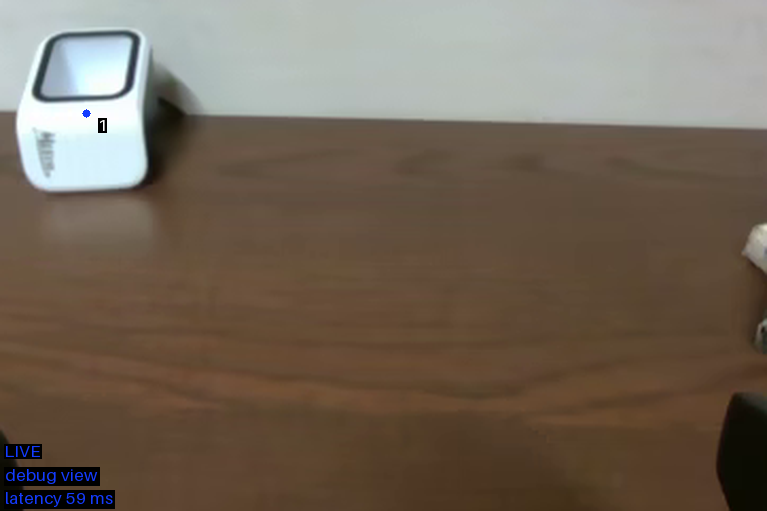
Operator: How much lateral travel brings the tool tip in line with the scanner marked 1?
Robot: 183 mm to the left.
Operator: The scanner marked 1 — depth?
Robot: ~468 mm.
